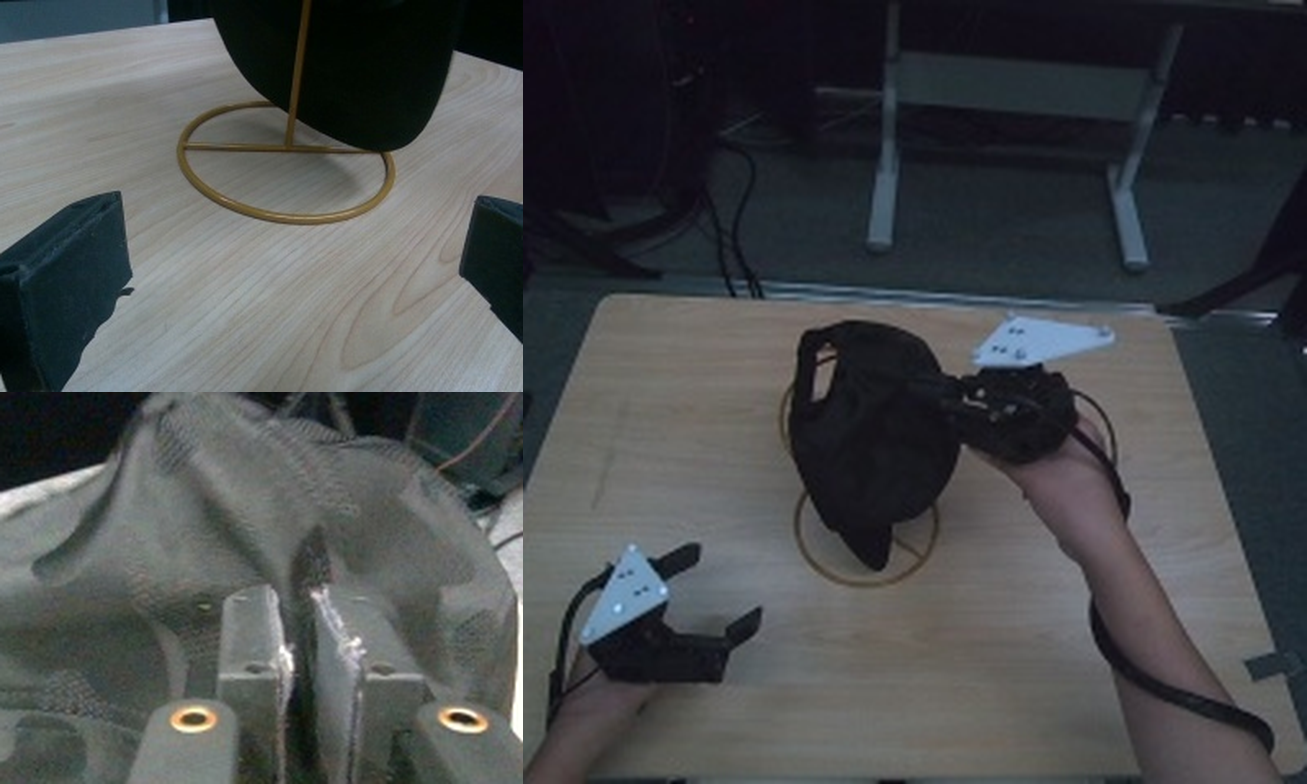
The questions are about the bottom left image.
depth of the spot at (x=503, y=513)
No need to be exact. 6 feet.
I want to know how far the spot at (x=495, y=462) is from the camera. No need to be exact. 5 feet.
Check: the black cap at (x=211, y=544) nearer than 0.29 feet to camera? No.
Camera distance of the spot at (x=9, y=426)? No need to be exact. 4 feet.
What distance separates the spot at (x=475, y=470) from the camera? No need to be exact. 5 feet.
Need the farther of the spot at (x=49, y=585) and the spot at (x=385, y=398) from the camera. The spot at (x=385, y=398).
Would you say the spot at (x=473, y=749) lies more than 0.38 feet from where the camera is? No.
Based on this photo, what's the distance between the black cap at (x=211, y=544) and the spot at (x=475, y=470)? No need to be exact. 5 feet.
